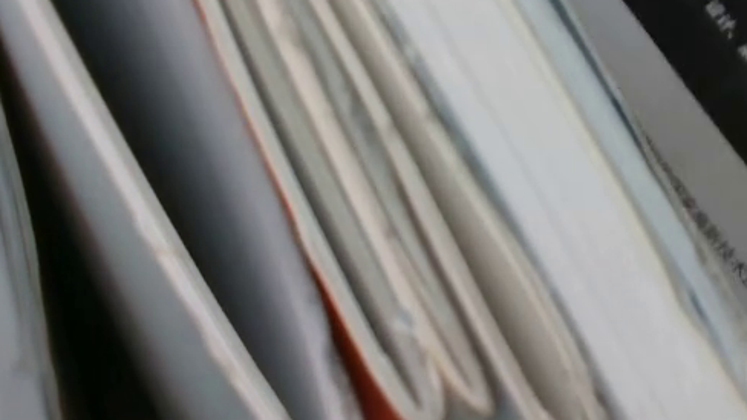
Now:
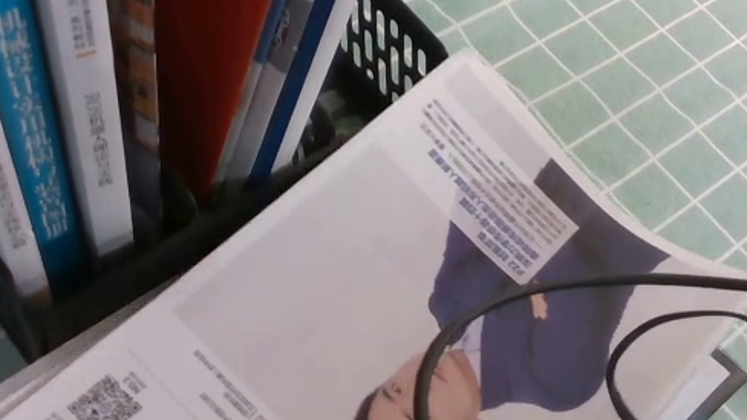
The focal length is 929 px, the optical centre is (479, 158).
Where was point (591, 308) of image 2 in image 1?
out of view
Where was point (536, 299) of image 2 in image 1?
out of view
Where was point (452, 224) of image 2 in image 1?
out of view
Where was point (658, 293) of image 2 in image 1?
out of view
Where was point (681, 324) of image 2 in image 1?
out of view
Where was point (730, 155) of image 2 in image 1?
out of view
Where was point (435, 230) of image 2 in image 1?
out of view
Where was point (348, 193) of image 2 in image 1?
out of view
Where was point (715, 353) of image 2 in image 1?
out of view
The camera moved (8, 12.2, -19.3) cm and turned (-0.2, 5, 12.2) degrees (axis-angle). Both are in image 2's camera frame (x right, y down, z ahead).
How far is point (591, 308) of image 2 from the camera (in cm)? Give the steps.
Same point in image 1: out of view, so can't triangulate
Depth ≈ 47.4 cm
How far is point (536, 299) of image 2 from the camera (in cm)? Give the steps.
Same point in image 1: out of view, so can't triangulate
Depth ≈ 46.8 cm
